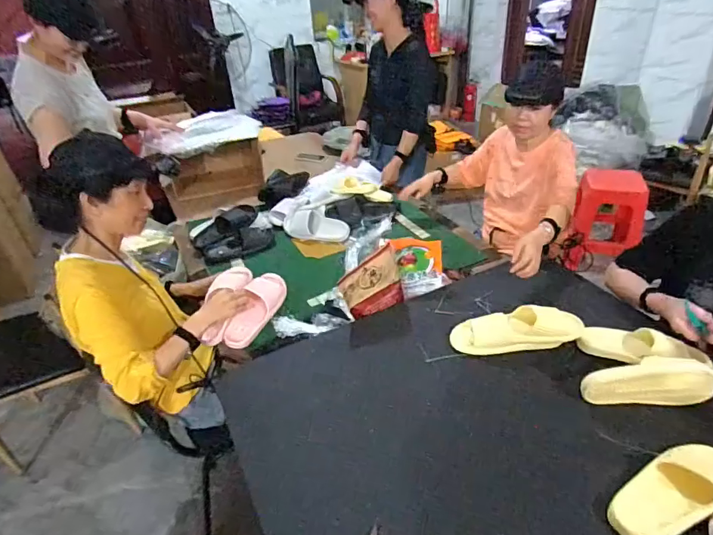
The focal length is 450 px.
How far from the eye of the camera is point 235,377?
3.894ft

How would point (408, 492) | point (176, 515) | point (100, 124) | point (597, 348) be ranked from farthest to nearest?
point (100, 124) → point (176, 515) → point (597, 348) → point (408, 492)

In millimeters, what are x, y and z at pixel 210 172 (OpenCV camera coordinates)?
(-736, -481, 2338)

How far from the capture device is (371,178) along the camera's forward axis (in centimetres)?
215.5

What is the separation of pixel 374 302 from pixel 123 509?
1.167 m

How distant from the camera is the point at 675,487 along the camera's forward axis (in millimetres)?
687

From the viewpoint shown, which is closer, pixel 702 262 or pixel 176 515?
pixel 702 262

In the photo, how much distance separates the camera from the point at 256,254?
1658mm

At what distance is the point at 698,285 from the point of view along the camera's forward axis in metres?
1.073

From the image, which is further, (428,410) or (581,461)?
(428,410)

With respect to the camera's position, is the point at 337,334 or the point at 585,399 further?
the point at 337,334

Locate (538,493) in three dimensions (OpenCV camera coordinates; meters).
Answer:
(0.299, 0.372, 0.721)

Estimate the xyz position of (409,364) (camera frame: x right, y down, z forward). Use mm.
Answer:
(123, 224, 1026)

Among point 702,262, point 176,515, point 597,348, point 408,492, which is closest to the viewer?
point 408,492

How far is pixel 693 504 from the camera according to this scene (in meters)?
0.658

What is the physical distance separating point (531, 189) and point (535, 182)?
31 millimetres

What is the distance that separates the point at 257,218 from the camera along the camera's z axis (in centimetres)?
174.8

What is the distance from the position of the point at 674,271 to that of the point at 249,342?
1.111m

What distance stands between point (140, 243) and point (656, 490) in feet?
5.313

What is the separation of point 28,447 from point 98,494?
0.436 m

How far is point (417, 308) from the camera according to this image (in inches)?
47.85

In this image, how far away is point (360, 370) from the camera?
1.072 meters

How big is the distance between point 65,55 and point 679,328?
2.041 metres
